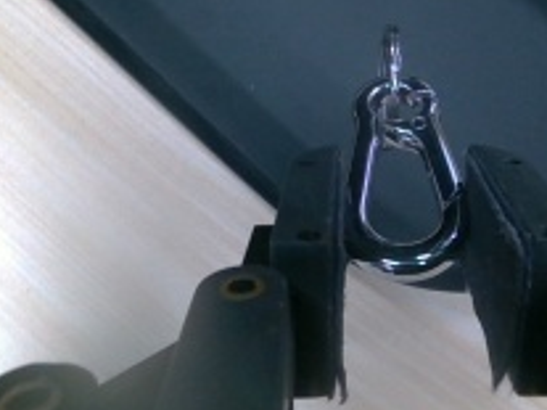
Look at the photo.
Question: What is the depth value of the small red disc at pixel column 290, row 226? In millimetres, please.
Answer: Not in view

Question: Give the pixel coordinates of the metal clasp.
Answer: column 400, row 181

